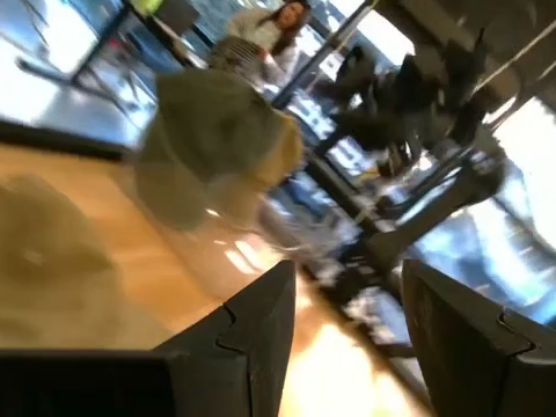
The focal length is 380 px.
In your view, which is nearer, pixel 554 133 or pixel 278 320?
pixel 278 320

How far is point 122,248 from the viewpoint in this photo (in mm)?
404

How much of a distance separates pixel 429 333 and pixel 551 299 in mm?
3739

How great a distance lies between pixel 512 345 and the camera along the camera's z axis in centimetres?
5.5

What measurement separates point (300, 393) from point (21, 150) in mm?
406

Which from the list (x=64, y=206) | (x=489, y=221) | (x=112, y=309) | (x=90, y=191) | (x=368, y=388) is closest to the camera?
(x=112, y=309)

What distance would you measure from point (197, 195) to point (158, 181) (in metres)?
0.055

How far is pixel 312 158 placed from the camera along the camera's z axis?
130.7cm

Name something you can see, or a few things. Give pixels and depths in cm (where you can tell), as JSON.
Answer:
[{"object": "tan cap", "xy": [220, 138], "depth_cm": 46.9}, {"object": "person", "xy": [272, 34]}]

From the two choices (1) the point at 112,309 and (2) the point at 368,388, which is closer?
(1) the point at 112,309

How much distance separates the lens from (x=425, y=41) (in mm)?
2949

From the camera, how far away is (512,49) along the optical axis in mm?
2727

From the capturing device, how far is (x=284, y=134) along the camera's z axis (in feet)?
1.752

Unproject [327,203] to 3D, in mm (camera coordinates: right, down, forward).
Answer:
(168, -17, 1261)

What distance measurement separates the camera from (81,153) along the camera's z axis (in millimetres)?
482

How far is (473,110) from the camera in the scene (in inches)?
19.12

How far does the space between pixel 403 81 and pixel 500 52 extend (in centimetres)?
299.5

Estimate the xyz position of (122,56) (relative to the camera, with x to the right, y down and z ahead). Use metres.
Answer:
(-1.312, -1.288, 3.263)
